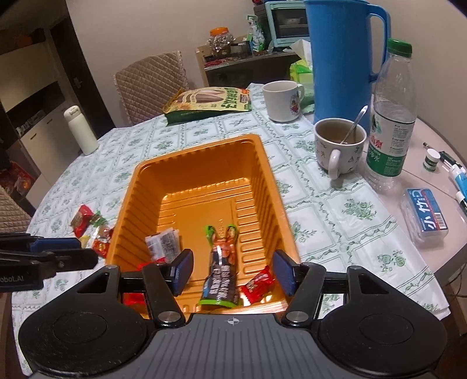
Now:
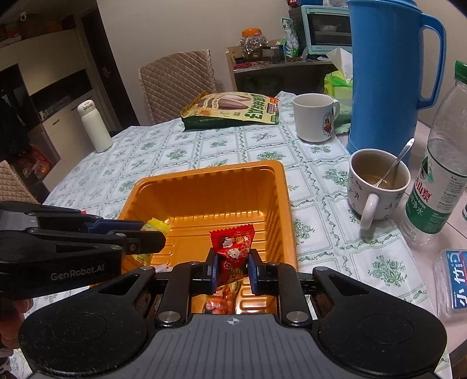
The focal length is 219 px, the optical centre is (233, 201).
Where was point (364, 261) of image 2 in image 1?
[337, 204]
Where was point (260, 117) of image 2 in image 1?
[234, 106]
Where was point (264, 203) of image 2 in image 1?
[247, 171]
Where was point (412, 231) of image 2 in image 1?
[376, 178]
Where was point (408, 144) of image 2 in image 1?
[362, 111]
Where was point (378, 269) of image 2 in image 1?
[350, 208]
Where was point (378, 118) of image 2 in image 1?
[336, 94]
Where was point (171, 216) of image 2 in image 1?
[169, 193]
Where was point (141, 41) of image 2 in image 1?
[114, 48]
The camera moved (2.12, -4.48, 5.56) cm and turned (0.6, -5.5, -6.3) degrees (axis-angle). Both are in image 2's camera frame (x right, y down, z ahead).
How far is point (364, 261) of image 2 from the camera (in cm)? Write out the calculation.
In image 1: (337, 204)
Lens distortion: too large to triangulate
Estimated depth ≈ 21.1 cm
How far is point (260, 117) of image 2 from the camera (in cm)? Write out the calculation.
In image 1: (234, 106)
Lens distortion: too large to triangulate
Estimated depth ≈ 50.9 cm
